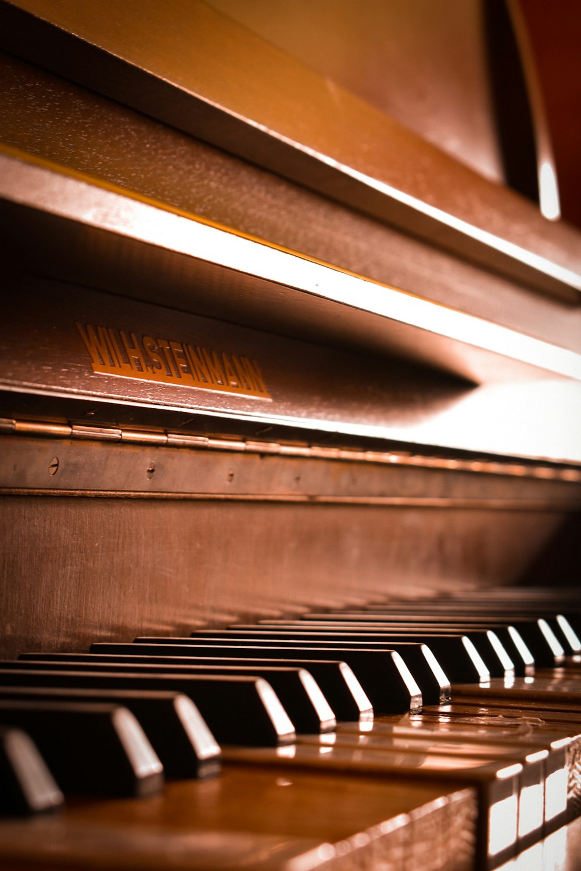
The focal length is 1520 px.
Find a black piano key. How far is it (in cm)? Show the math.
Pixel: (322, 672)
Opposite edges: (22, 653), (364, 693)
Size in the image = sqrt((364 - 22)^2 + (693 - 653)^2) = 344 px
True size: about 8.0 cm
Distance from the camera = focal length * true size / size in the image = 1520 * 8.0 / 344 = 35.3 cm
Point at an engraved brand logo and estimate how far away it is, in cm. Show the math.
Pixel: (171, 362)
Opposite edges: (83, 343), (265, 385)
Size in the image = sqrt((265 - 83)^2 + (385 - 343)^2) = 187 px
True size: about 5.0 cm
Distance from the camera = focal length * true size / size in the image = 1520 * 5.0 / 187 = 40.6 cm
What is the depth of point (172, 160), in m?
0.41
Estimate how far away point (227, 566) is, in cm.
45.5
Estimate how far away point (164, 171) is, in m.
0.41
